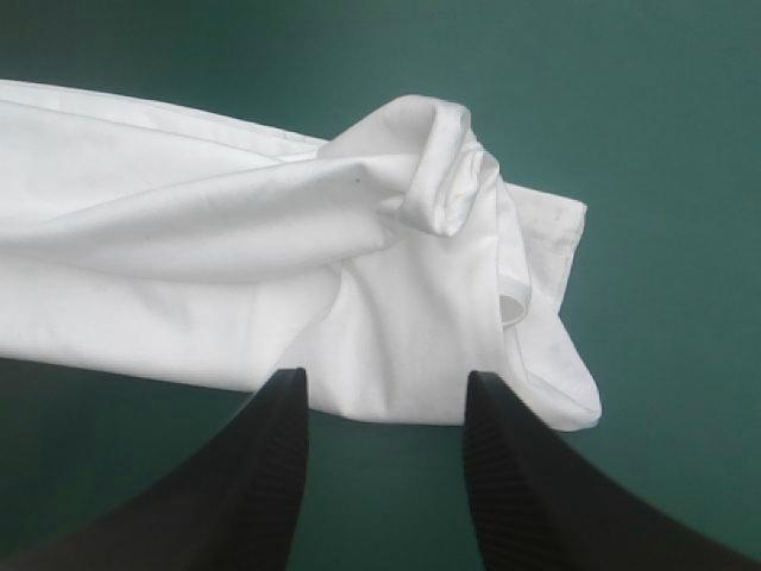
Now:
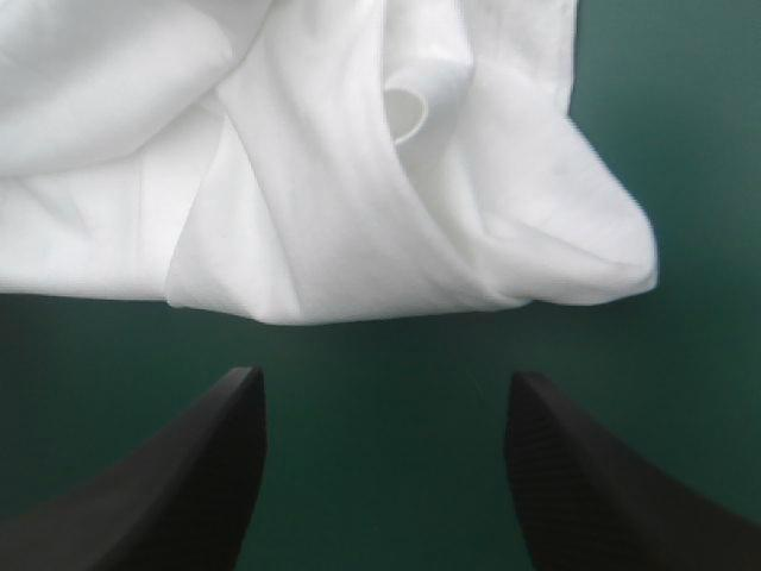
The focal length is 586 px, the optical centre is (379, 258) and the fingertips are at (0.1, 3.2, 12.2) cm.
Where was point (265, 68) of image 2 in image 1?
[405, 258]
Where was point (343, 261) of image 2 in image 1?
[440, 384]
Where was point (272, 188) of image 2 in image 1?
[393, 331]
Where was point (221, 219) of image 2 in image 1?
[332, 342]
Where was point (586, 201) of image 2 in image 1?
[566, 369]
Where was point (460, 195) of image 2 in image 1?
[514, 355]
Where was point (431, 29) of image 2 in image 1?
[507, 261]
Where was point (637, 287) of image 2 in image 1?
[591, 424]
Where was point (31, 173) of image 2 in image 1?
[152, 277]
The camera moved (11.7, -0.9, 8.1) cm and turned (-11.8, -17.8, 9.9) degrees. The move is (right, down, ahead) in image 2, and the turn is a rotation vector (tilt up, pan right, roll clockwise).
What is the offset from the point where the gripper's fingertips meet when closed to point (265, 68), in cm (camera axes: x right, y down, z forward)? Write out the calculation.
Same point in image 1: (405, 258)
Lens distortion: small
Without the rotation = (405, 258) rotated by (11.8, 17.8, -9.9) degrees = (587, 109)
Shift in x = 587 − 265 = 322 px
Pixels from centre = 587 − 379 = 208 px
Depth = (focal length × move right − pixels from centre × move ahead) ÷ shift = (586 × 11.7 − 208 × 8.1) ÷ 322 = (6856.2 − 1684.8) ÷ 322 = 5171.4 ÷ 322 = 16.1 cm
Right of the camera = (x − centre x) × depth ÷ focal length = (265 − 379) × 16.1 ÷ 586 = -3.1 cm
Down from the camera = (y − centre y) × depth ÷ focal length = (68 − 258) × 16.1 ÷ 586 = -5.2 cm
From the fingertips = (right, down, depth) − fingertips = (-3.1, -5.2, 16.1) − (0.1, 3.2, 12.2) = (-3.2, -8.4, 3.9) cm
Between the fingers? no
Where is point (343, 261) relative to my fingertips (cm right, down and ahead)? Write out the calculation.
Same point in image 1: (440, 384)
Lens distortion: small
Without the rotation = (440, 384) rotated by (11.8, 17.8, -9.9) degrees = (645, 237)
Shift in x = 645 − 343 = 302 px
Pixels from centre = 645 − 379 = 266 px
Depth = (focal length × move right − pixels from centre × move ahead) ÷ shift = (586 × 11.7 − 266 × 8.1) ÷ 302 = (6856.2 − 2154.6) ÷ 302 = 4701.6 ÷ 302 = 15.6 cm
Right of the camera = (x − centre x) × depth ÷ focal length = (343 − 379) × 15.6 ÷ 586 = -1.0 cm
Down from the camera = (y − centre y) × depth ÷ focal length = (261 − 258) × 15.6 ÷ 586 = 0.1 cm
From the fingertips = (right, down, depth) − fingertips = (-1.0, 0.1, 15.6) − (0.1, 3.2, 12.2) = (-1.1, -3.1, 3.4) cm
Between the fingers? no
